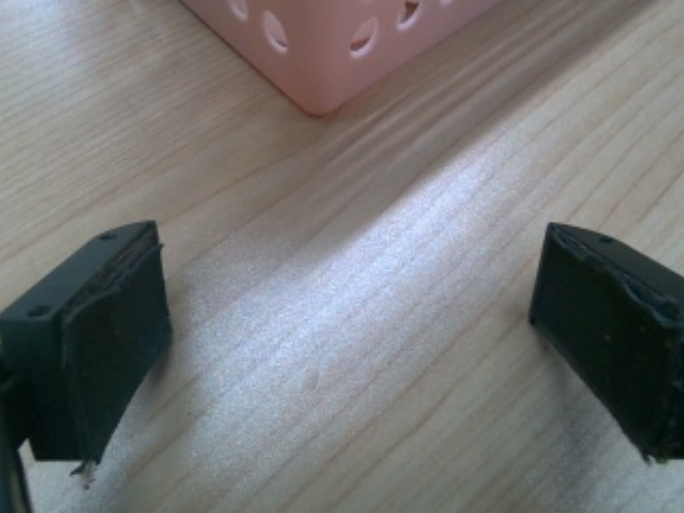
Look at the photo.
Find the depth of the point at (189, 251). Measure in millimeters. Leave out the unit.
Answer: 108
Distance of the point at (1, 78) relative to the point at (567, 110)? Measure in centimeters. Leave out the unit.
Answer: 16.2
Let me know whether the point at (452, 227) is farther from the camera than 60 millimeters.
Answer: yep
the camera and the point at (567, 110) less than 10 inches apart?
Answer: yep
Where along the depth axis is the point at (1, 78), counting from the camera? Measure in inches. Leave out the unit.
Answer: 5.0
